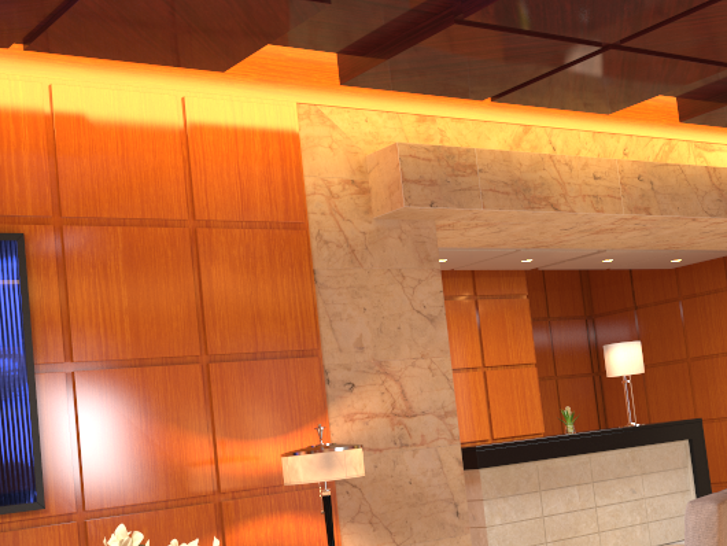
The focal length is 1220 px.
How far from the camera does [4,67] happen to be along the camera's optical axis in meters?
6.82

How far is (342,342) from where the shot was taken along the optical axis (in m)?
7.75

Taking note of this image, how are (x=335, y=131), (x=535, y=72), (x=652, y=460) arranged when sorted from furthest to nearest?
(x=652, y=460), (x=335, y=131), (x=535, y=72)

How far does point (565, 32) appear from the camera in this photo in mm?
6328

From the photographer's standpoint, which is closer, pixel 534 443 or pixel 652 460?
pixel 534 443

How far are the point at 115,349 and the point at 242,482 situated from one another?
107 centimetres

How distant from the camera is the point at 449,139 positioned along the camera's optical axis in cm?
855

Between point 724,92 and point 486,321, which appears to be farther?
point 486,321

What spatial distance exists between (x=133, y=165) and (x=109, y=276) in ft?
2.21

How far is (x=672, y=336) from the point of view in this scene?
15.5m

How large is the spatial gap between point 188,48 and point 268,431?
2.39 meters

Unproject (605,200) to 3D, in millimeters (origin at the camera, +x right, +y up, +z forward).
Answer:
(1778, 531, 8830)

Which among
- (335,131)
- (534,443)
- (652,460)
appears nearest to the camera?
(335,131)

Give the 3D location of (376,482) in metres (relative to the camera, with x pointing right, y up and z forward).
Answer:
(0.08, -1.33, 7.71)

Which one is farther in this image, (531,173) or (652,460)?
(652,460)

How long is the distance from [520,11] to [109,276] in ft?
8.90

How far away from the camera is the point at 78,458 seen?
262 inches

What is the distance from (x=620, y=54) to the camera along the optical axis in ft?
22.3

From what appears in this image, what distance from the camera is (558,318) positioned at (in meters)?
16.4

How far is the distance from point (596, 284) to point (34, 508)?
11408 mm

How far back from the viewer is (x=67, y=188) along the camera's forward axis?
6.87 m

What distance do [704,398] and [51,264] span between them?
10.4m

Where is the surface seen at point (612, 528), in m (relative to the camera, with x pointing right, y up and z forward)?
(2.28, -2.35, 10.96)
